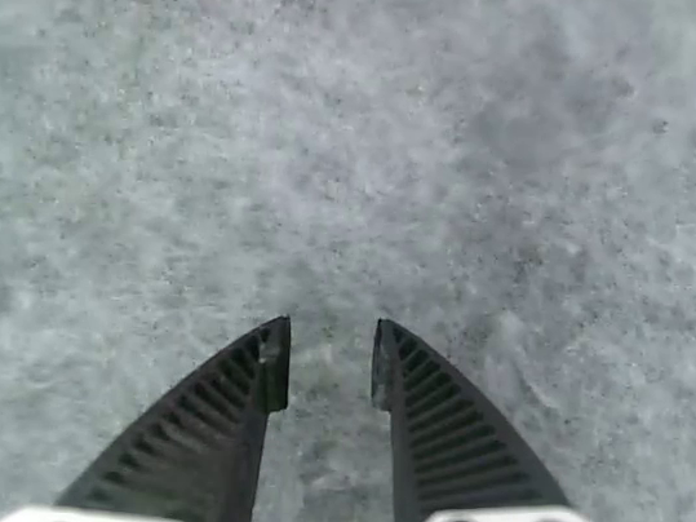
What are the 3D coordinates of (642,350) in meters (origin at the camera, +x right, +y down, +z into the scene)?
(0.077, 0.023, 0.153)

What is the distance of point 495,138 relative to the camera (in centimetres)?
15.5

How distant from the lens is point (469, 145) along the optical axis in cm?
15.4

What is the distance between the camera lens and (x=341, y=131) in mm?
151

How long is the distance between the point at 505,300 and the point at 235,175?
0.249 ft

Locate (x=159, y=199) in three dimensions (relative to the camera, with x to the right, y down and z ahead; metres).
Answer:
(-0.046, -0.015, 0.143)

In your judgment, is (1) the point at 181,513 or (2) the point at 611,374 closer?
(1) the point at 181,513

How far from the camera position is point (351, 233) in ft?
0.484

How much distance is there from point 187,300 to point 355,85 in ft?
0.229

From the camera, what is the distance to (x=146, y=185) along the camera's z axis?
0.143m

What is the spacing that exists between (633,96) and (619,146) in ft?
0.051

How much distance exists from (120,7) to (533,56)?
110 mm

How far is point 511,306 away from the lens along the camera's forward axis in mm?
150

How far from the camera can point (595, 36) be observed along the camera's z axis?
162mm

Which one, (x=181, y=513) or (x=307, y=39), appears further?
(x=307, y=39)

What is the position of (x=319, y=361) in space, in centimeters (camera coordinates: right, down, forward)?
(-0.7, 2.4, 14.2)

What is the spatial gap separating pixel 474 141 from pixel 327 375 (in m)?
0.072

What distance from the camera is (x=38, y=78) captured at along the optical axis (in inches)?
5.65

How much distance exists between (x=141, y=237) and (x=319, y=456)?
0.068m

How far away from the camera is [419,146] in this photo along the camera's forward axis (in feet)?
0.500

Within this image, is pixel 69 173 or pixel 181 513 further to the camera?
pixel 69 173
